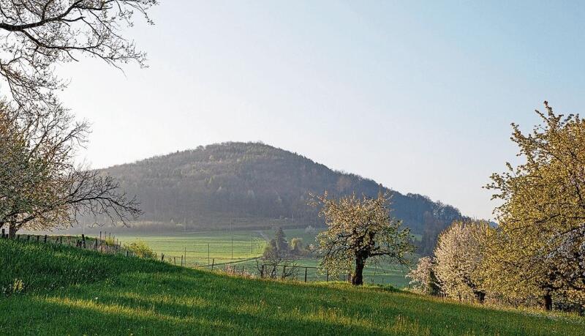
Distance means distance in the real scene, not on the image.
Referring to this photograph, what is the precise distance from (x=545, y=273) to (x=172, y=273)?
21.7 meters

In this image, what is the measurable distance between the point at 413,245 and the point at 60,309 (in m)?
32.7

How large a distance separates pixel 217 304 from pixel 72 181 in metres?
25.8

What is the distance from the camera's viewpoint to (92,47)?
1972 cm

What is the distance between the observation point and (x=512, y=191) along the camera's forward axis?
27609 millimetres

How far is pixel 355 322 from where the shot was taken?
12.6 m

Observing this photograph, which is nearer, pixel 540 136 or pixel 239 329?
pixel 239 329

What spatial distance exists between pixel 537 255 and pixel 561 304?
38.8 m

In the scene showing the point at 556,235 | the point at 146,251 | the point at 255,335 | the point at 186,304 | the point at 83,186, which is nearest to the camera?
the point at 255,335

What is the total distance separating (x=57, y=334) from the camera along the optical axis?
368 inches

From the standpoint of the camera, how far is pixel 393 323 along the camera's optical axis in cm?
1317

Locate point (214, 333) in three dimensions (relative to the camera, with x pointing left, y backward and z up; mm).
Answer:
(1744, -10031, -3701)

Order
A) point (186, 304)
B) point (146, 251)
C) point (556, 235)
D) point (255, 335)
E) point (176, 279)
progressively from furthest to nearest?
point (146, 251), point (556, 235), point (176, 279), point (186, 304), point (255, 335)

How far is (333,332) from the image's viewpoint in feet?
36.8

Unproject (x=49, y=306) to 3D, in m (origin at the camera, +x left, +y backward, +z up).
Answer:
(6.51, -11.99, -3.70)

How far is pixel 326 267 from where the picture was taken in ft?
139

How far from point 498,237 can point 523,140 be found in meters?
6.35

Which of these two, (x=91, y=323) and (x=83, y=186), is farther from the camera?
(x=83, y=186)

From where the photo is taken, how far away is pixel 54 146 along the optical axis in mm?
34656

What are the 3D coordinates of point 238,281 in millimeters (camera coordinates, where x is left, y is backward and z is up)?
(2632, -21938, -5551)

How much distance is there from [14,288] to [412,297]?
813 inches

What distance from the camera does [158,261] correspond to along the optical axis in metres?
23.9

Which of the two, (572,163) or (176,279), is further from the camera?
(572,163)
